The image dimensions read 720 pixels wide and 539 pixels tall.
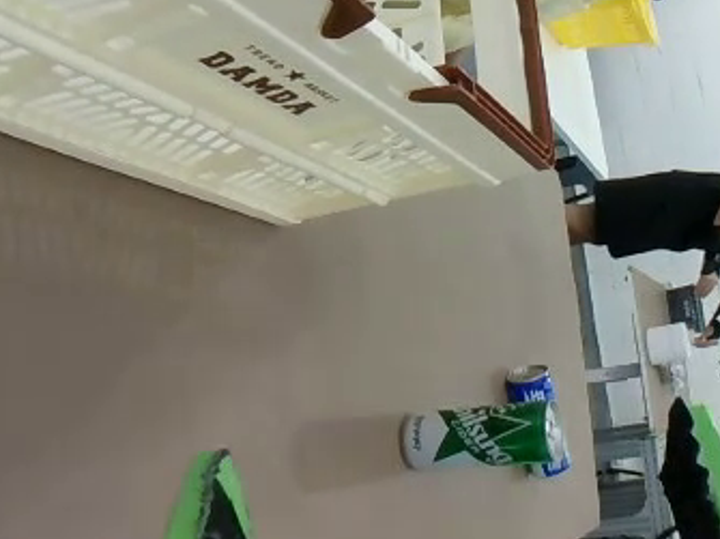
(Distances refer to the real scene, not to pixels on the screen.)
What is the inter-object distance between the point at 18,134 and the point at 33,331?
98 millimetres

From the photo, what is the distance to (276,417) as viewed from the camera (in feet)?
1.717

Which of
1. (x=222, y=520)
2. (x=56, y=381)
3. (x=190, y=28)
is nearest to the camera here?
(x=222, y=520)

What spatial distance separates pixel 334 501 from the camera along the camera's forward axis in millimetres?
563

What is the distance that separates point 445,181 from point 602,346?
14.069ft

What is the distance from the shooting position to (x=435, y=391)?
73.5 centimetres

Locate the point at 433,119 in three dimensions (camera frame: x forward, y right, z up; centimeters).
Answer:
(38.2, 3.6, 7.5)

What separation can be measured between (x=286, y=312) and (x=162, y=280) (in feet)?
0.399

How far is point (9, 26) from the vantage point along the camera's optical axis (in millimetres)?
271

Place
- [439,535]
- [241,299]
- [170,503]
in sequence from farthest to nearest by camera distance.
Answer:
[439,535] > [241,299] > [170,503]

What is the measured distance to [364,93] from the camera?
0.344 metres

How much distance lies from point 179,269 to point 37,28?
0.701 ft

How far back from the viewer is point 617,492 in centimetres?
282.9

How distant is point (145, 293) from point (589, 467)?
893 mm

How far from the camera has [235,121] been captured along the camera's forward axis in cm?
37.3

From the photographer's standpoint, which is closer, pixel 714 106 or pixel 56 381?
pixel 56 381

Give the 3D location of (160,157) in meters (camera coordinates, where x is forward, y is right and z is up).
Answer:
(0.413, -0.110, 0.060)

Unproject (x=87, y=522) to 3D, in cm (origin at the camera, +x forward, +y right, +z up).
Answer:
(37.1, -14.3, -12.9)

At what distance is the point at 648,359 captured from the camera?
8.666 feet

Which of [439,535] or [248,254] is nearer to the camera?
[248,254]

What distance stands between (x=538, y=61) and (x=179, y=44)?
26.3 centimetres

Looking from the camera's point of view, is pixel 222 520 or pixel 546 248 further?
pixel 546 248

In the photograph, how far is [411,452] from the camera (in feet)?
2.202
